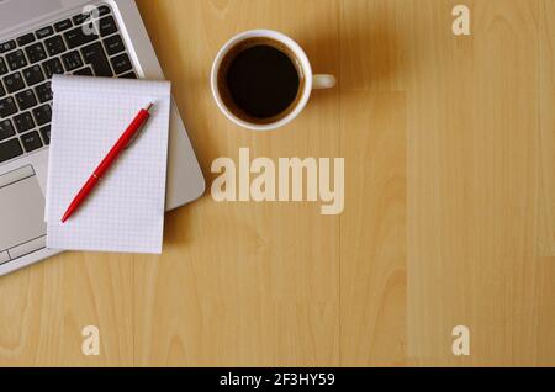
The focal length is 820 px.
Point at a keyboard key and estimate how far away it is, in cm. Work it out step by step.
Pixel: (96, 59)
Edge pixels: (88, 46), (109, 77)
Span in the image = sqrt((109 - 88)^2 + (77 - 46)^2) = 37 px
Actual span: about 3.3 cm
Distance = focal length * actual span / span in the image = 820 * 3.3 / 37 = 73.1 cm
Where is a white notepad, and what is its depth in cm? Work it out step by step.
Pixel: (125, 181)
Edge pixels: (107, 79), (107, 250)
Span in the image = 250 - 79 = 171 px
Actual span: about 15.1 cm
Distance = focal length * actual span / span in the image = 820 * 15.1 / 171 = 72.4 cm
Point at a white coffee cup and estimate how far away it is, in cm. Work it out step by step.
Pixel: (302, 64)
Edge pixels: (211, 73), (334, 84)
Span in the image = sqrt((334 - 211)^2 + (84 - 73)^2) = 123 px
Actual span: about 10.5 cm
Distance = focal length * actual span / span in the image = 820 * 10.5 / 123 = 70.0 cm
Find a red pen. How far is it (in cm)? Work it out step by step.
Pixel: (109, 160)
Edge pixels: (62, 222), (152, 104)
Span in the image = sqrt((152 - 62)^2 + (222 - 104)^2) = 148 px
Actual span: about 13.0 cm
Distance = focal length * actual span / span in the image = 820 * 13.0 / 148 = 72.0 cm
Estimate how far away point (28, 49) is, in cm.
71.7
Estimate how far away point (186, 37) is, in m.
0.744
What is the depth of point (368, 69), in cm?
74.8
